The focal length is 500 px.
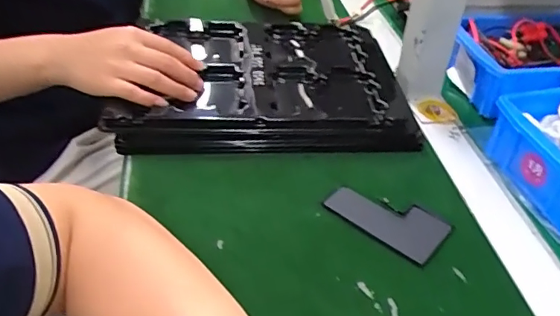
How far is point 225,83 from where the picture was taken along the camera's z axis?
0.532 meters

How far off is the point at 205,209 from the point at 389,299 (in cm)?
16.2

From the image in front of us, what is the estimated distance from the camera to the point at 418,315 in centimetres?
35.4

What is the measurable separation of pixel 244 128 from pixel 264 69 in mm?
92

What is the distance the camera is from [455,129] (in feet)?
1.692

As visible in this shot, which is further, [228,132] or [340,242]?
[228,132]

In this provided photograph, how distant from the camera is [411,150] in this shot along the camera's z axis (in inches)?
18.97

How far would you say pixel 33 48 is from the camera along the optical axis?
491mm

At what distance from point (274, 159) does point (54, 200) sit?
0.212 metres

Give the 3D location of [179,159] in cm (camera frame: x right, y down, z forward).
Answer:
(-9.3, 0.1, 46.0)

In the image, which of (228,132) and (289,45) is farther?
(289,45)

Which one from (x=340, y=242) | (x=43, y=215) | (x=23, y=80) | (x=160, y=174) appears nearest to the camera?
(x=43, y=215)

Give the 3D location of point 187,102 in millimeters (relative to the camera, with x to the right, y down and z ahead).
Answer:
(-91, -54, 491)

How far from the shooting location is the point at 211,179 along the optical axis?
1.448 ft

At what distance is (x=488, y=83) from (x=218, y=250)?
0.327 meters

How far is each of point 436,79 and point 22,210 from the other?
409 mm

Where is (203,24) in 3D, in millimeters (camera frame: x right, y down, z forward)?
(-92, -160, 603)

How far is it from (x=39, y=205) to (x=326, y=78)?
31.6 centimetres

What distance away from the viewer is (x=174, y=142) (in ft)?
1.505

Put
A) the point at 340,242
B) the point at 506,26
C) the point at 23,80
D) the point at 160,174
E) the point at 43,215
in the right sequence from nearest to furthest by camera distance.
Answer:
1. the point at 43,215
2. the point at 340,242
3. the point at 160,174
4. the point at 23,80
5. the point at 506,26

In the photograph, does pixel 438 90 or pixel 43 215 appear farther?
pixel 438 90

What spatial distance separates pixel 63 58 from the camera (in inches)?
19.11

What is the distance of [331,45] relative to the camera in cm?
60.9
